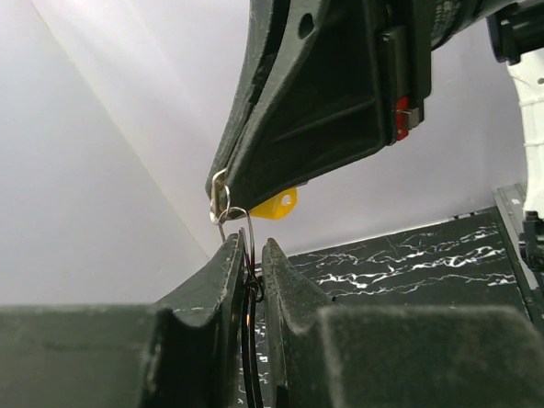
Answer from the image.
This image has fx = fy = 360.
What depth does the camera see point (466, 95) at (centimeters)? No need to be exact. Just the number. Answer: 63
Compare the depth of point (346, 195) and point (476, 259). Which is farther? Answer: point (346, 195)
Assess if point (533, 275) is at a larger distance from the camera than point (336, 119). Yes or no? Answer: Yes.
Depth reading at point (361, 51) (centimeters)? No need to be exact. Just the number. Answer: 14
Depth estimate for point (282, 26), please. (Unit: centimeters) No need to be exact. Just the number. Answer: 15
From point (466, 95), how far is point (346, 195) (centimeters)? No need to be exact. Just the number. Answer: 30
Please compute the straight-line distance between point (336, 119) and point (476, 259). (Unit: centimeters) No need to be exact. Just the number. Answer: 57
